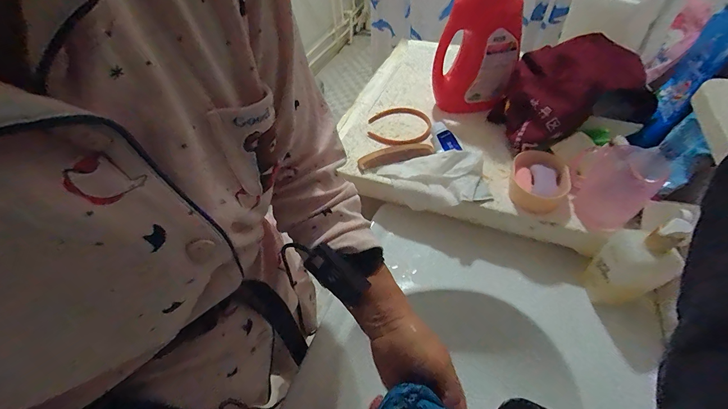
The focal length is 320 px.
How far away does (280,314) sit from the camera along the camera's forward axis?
0.39 meters

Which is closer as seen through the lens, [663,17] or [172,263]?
[172,263]

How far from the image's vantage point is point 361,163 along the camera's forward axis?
620 millimetres

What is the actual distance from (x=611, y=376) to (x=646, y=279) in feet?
0.46

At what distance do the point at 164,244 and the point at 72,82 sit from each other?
0.289 feet

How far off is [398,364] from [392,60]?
0.84 meters

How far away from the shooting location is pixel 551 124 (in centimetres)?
53.0

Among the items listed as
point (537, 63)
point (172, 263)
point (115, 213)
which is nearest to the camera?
point (115, 213)

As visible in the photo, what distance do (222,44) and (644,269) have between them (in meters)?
0.53

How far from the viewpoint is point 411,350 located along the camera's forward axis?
12.78 inches

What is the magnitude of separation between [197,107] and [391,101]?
621 millimetres

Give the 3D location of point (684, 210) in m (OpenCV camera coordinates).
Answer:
(0.430, 0.009, 0.427)

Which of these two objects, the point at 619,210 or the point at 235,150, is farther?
the point at 619,210

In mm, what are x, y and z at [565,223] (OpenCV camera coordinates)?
(320, 30, 506)

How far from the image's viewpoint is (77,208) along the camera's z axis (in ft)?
0.49

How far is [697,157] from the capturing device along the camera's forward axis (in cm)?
44.6

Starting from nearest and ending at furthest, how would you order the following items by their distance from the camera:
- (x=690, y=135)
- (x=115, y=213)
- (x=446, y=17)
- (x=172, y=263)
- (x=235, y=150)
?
(x=115, y=213) < (x=172, y=263) < (x=235, y=150) < (x=690, y=135) < (x=446, y=17)

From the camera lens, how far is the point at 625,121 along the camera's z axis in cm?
55.7

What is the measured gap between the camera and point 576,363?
453 mm

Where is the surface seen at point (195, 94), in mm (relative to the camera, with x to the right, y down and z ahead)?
(-108, -71, 204)

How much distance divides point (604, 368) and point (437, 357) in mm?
291

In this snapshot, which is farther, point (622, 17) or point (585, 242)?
point (622, 17)

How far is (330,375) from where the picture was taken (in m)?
0.48
